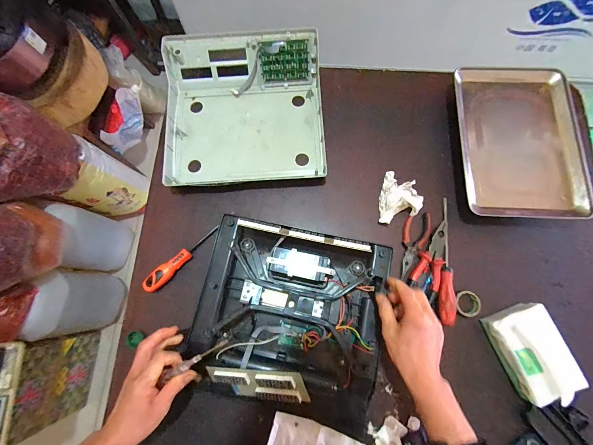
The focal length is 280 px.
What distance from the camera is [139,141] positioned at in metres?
1.457

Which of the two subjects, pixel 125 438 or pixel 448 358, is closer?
pixel 125 438

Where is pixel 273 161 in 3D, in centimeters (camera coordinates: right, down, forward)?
(-5.0, -13.7, 62.5)

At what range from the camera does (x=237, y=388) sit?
498mm

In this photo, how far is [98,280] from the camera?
3.642ft

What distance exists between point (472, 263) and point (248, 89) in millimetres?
625

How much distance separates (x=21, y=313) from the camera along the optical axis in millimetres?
844

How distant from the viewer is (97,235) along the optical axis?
1148mm

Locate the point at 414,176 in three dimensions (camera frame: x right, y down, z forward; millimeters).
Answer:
(256, -100, 611)

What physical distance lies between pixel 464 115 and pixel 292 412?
69.1cm

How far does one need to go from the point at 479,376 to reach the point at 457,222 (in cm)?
29.0

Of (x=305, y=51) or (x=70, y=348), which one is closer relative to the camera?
(x=305, y=51)

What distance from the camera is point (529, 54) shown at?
102.2 cm

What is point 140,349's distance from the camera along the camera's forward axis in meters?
0.427

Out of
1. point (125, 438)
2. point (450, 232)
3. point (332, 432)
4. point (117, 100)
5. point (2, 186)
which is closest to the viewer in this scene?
point (125, 438)

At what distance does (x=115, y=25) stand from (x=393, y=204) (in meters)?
1.939

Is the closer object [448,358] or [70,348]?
[448,358]

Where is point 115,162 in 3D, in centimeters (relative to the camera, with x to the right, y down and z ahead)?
(-74.4, -24.9, 115.7)

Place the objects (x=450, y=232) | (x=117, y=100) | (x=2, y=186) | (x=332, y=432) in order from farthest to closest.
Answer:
(x=117, y=100) → (x=2, y=186) → (x=450, y=232) → (x=332, y=432)

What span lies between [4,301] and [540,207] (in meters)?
1.339

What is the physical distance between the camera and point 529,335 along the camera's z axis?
1.581 feet

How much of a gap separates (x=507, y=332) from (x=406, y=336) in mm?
228

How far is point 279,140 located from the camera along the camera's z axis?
0.638 meters
